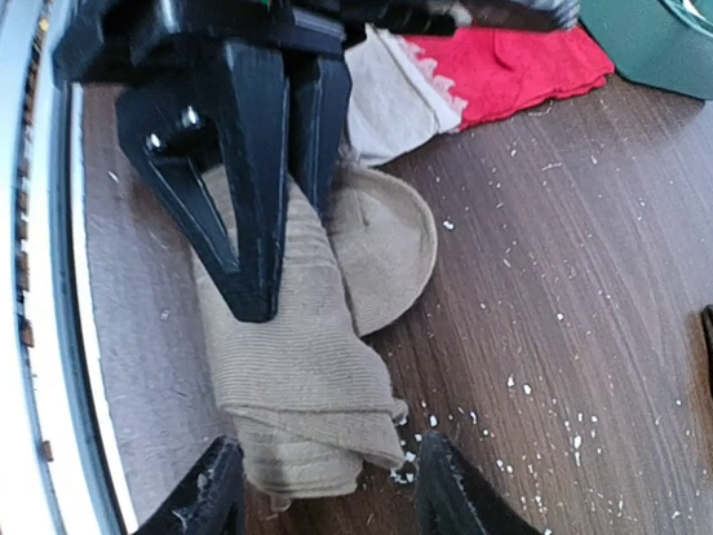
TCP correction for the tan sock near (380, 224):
0.8 inches right and 0.8 inches up.
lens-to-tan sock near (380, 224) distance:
6.5 inches.
